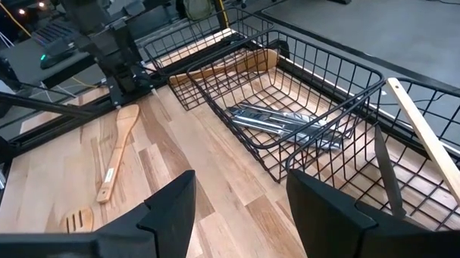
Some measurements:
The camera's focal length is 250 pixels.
The approach depth from the fingertips to the wooden handle at x=432, y=144 is about 15.4 centimeters.
To center on the wooden handle at x=432, y=144, the arm must translate right.
